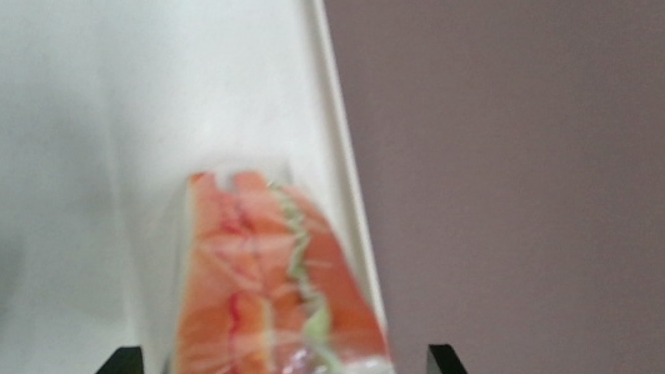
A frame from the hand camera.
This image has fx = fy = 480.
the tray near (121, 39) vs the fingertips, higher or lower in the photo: higher
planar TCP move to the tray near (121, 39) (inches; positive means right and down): [-2.7, -4.2]
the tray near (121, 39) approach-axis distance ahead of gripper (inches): 1.9
